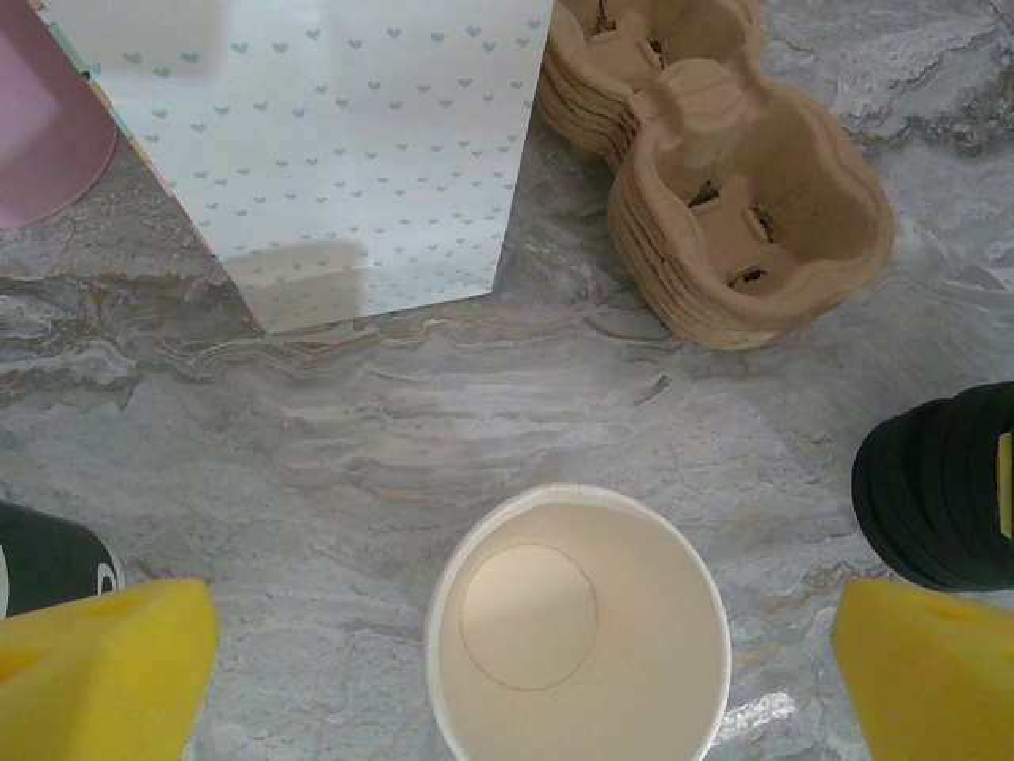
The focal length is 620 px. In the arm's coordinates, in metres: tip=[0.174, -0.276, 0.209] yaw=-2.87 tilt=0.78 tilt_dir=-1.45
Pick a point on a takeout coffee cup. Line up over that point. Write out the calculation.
Takeout coffee cup: pixel (579, 634)
Spot straight below the gripper: (460, 599)
Offset right in the image ≈ 0.054 m
Offset up in the image ≈ -0.015 m
Image right, in the arm's axes = (cos(yaw), sin(yaw)) = (cos(-2.87), sin(-2.87)) = (-0.963, -0.268)
Image up, in the arm's axes = (-sin(yaw), cos(yaw)) = (0.268, -0.963)
Move = offset right × image right + offset up × image up = 0.054 × (-0.963, -0.268) + (-0.015) × (0.268, -0.963) = (-0.056, 0.000) m
Target = tip + move = (0.174, -0.276) + (-0.056, 0.000) = (0.118, -0.276) m
Distance to move = √((-0.056)² + 0.000²) = 0.056 m
Lined up already (within 0.02 m)? 0.056 ≥ 0.02, so no
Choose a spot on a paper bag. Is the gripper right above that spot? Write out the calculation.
Paper bag: pixel (333, 143)
Spot straight below the gripper: (460, 599)
Offset right in the image ≈ -0.048 m
Offset up in the image ≈ 0.130 m
Image right, in the arm's axes = (cos(yaw), sin(yaw)) = (cos(-2.87), sin(-2.87)) = (-0.963, -0.268)
Image up, in the arm's axes = (-sin(yaw), cos(yaw)) = (0.268, -0.963)
Move = offset right × image right + offset up × image up = -0.048 × (-0.963, -0.268) + 0.130 × (0.268, -0.963) = (0.081, -0.112) m
Target = tip + move = (0.174, -0.276) + (0.081, -0.112) = (0.255, -0.388) m
Distance to move = √(0.081² + (-0.112)²) = 0.138 m
Lined up (within 0.02 m)? 0.138 ≥ 0.02, so no
